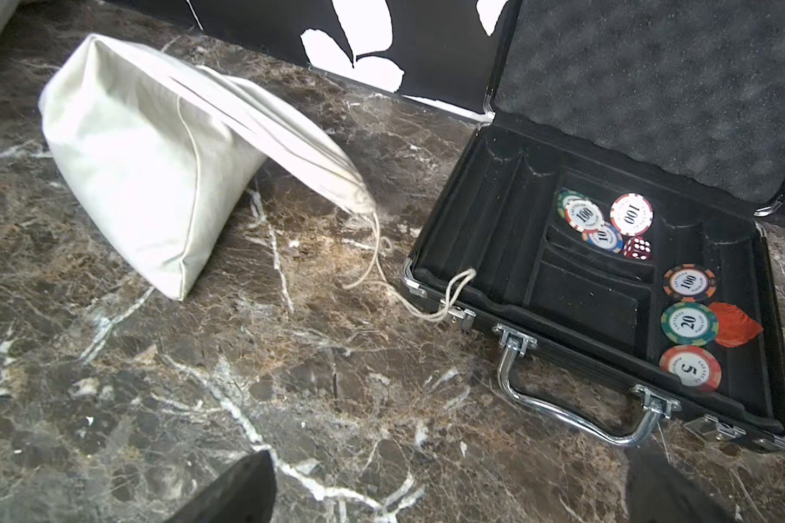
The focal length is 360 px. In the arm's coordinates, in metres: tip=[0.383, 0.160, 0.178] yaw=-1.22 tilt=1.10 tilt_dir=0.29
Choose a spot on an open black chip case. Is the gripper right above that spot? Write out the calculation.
Open black chip case: pixel (718, 52)
Where the gripper would land: (418, 514)
Error right in the picture ≈ 0.226 m
Error up in the picture ≈ 0.293 m
Picture right, in the arm's axes = (cos(yaw), sin(yaw)) = (cos(-1.22), sin(-1.22)) = (0.344, -0.939)
Picture up, in the arm's axes = (-sin(yaw), cos(yaw)) = (0.939, 0.344)
Move = error right * picture right + error up * picture up = 0.226 * (0.344, -0.939) + 0.293 * (0.939, 0.344) = (0.353, -0.111) m
Target = tip + move = (0.383, 0.160) + (0.353, -0.111) = (0.736, 0.049) m
Length of the move = sqrt(0.353^2 + (-0.111)^2) = 0.370 m
Lined up (within 0.02 m)? 0.370 >= 0.02, so no
